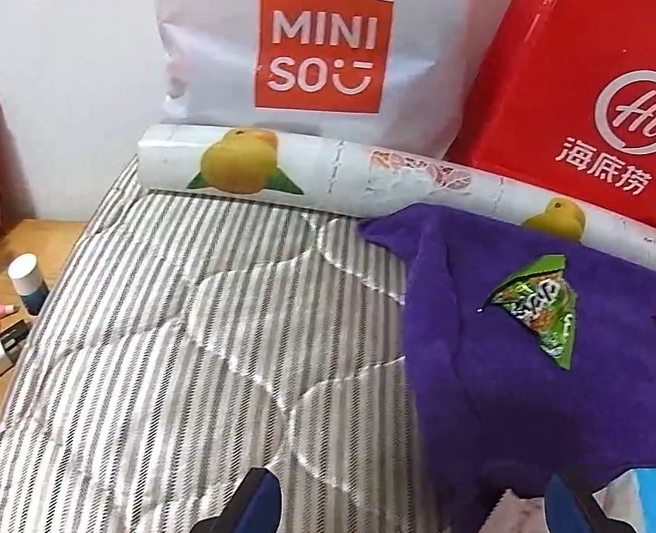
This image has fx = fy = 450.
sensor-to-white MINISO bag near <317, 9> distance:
0.268 m
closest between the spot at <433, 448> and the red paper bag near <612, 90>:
the spot at <433, 448>
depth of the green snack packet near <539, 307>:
0.276 m
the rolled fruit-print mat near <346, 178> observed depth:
0.322 m
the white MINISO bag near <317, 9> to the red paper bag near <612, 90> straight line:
0.232 m
